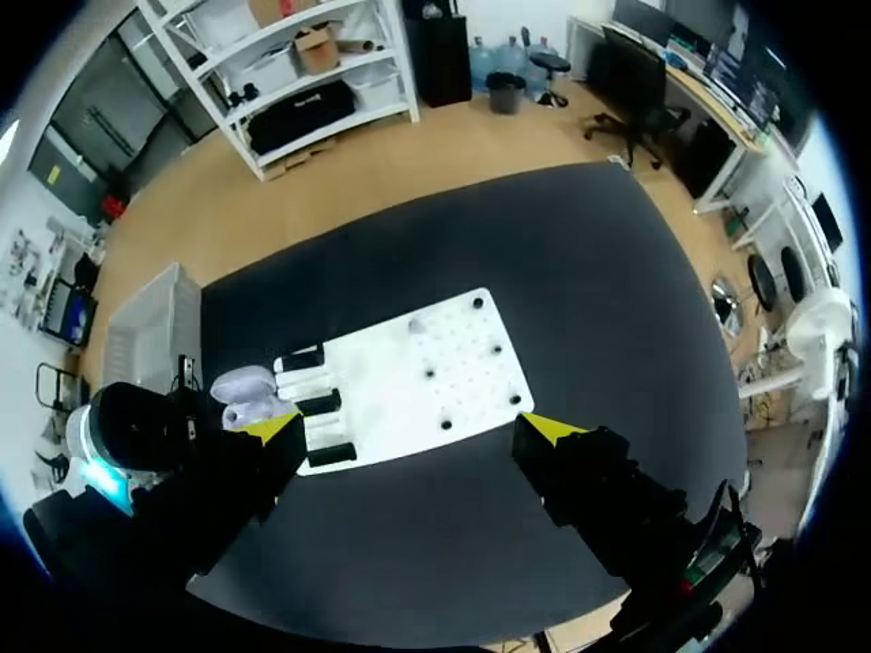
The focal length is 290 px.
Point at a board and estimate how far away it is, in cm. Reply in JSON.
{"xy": [449, 361], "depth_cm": 32.6}
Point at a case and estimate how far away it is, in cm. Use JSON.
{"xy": [245, 395], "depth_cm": 15.1}
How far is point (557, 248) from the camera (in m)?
0.361
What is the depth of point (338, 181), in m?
1.510
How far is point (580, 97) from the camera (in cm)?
158.5
